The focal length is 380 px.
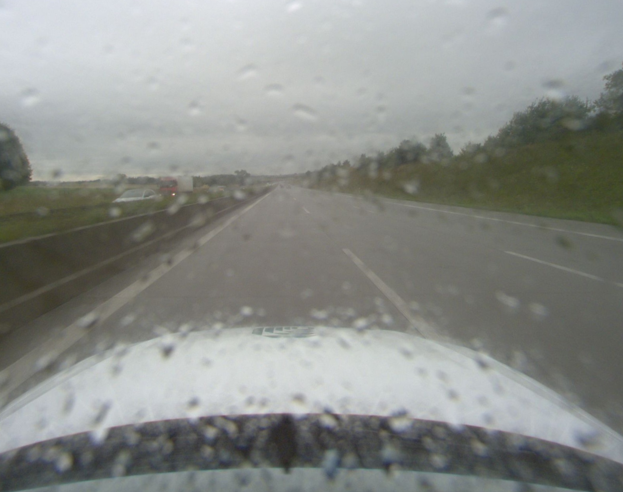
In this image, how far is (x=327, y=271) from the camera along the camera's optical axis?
682cm

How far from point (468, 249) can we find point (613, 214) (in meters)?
9.96

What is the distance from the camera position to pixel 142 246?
785 cm

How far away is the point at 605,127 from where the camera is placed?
104 feet

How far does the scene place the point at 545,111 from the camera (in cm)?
4106

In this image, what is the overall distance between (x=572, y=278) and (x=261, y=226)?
952 cm

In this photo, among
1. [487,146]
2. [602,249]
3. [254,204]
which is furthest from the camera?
[487,146]

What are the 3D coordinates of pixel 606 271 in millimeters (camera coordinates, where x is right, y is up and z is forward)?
(4859, -345, 6973)

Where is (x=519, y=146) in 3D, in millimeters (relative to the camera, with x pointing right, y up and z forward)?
(21783, 10668, 41344)

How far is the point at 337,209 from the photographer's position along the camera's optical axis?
2323 cm

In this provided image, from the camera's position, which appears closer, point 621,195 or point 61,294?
point 61,294

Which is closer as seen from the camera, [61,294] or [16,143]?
[61,294]

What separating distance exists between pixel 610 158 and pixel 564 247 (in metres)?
20.6

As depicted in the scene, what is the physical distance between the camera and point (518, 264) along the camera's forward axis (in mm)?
7526

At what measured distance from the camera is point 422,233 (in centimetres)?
1166

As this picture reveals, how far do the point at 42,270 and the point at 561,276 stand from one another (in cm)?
764

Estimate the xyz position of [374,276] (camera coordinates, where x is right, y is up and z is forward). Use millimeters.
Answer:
(975, -460, 6495)

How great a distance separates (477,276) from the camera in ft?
21.7

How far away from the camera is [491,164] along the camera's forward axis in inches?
1567

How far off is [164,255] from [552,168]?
29115mm

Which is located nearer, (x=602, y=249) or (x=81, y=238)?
(x=81, y=238)

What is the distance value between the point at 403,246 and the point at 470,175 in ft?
109

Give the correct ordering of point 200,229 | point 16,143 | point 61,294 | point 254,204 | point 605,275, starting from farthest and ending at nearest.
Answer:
point 16,143, point 254,204, point 200,229, point 605,275, point 61,294
